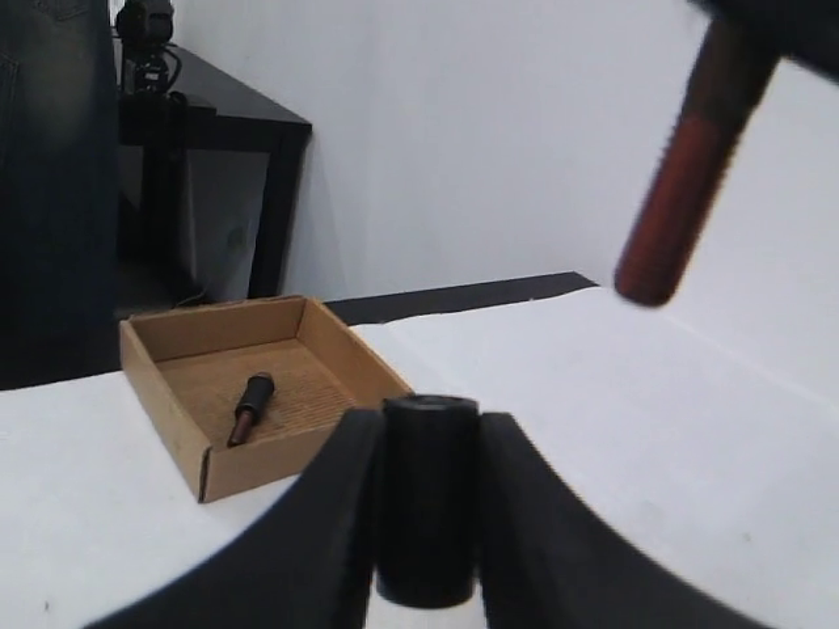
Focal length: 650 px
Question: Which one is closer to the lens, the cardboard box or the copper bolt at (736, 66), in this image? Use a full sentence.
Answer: Between the cardboard box and the copper bolt at (736, 66), the one that comes first in depth is the copper bolt.

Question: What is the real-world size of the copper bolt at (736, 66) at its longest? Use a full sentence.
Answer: Judging from the image, the copper bolt at (736, 66) is about 3.7 centimetres long.

